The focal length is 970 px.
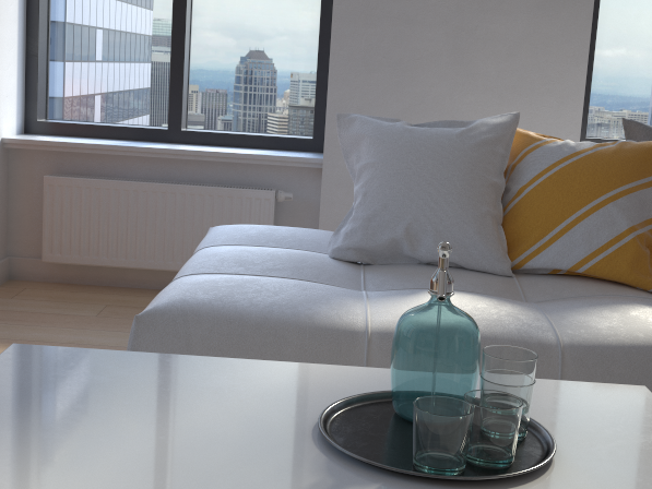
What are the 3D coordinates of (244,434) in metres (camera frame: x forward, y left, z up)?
(1.33, 0.11, -0.26)

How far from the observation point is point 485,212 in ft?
8.63

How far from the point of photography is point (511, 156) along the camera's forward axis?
281 cm

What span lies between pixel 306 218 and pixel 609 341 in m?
2.07

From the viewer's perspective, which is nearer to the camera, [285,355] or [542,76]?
[285,355]

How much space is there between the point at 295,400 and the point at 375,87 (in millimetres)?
2455

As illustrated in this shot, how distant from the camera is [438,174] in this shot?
8.70 ft

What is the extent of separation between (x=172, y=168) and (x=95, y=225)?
1.27 feet

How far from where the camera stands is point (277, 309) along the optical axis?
6.97ft

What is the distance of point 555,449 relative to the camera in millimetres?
1315

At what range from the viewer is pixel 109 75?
13.9ft

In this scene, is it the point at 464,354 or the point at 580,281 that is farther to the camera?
the point at 580,281

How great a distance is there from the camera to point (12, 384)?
4.81 feet

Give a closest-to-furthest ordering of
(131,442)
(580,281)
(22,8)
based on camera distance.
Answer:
(131,442) < (580,281) < (22,8)

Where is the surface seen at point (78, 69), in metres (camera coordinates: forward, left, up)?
(4.24, 1.09, 0.77)

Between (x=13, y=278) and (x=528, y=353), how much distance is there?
3.11 m

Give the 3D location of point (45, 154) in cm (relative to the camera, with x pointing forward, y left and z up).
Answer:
(399, 116, 37)

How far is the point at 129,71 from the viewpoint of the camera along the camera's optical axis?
4.23 metres

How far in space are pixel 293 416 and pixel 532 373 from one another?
346 millimetres

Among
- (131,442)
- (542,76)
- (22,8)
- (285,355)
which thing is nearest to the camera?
(131,442)

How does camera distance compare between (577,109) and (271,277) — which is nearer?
(271,277)

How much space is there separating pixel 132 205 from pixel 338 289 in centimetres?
179

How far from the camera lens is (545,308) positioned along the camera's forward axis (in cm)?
230
